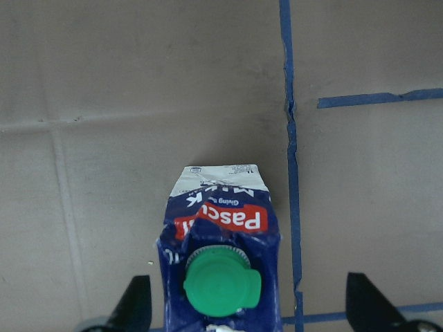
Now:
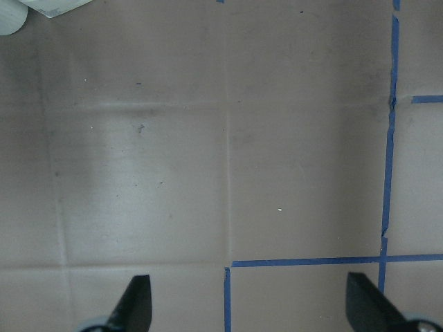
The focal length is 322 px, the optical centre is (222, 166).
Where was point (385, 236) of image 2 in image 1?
[299, 290]
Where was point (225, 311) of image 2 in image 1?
out of view
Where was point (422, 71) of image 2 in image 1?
[328, 63]
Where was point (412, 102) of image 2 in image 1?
[318, 106]
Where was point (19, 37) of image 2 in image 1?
out of view
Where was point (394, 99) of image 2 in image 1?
[291, 105]
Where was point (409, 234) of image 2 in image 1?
[331, 285]
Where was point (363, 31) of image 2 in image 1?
[239, 11]
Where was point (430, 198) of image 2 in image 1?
[356, 236]
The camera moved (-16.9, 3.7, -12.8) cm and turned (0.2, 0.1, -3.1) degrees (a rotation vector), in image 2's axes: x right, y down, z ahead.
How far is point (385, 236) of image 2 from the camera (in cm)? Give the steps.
Match in image 1: (299, 290)
Lens distortion: small
Without the rotation = (299, 290) rotated by (-0.2, -0.1, 3.1) degrees = (292, 295)
Disparity in x = 292 - 385 = -93 px
Pixels from centre = 292 - 222 = 70 px
Depth = (focal length * move right - pixels from centre * move ahead) / disparity = (322 * (-16.9) - 70 * (-12.8)) / (-93) = (-5441.8 - (-896)) / (-93) = -4545.8 / (-93) = 48.9 cm
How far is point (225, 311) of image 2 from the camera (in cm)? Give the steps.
Match in image 1: out of view, so can't triangulate
Estimated depth: about 50.1 cm
